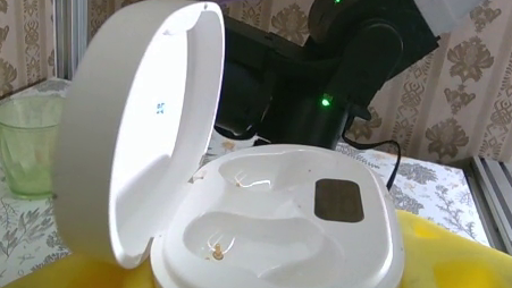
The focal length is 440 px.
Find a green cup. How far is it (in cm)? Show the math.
Pixel: (16, 120)
Endpoints: (27, 96), (27, 197)
Size in pixels = 197 − 96 = 101 px
Real size ≈ 10.9 cm
Distance from the camera = focal length × real size ÷ size in pixels = 440 × 10.9 ÷ 101 = 47.5 cm
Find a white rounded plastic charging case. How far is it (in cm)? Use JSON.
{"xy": [274, 242], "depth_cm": 6.7}
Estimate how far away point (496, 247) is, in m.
0.51
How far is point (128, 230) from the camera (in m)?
0.07
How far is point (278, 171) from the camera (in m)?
0.09
